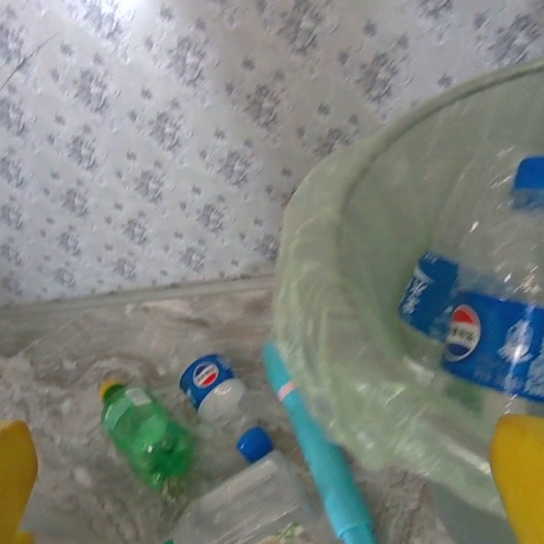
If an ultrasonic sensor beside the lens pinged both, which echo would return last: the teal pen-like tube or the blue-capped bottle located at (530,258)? the teal pen-like tube
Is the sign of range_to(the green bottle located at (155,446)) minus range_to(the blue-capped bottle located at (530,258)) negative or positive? positive
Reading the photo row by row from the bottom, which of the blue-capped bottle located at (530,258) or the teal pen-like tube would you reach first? the teal pen-like tube
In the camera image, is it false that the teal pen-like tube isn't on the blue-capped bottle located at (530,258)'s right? no
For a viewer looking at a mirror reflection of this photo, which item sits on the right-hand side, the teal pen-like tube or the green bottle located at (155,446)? the green bottle
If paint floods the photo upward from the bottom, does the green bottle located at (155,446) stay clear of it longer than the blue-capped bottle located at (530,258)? no
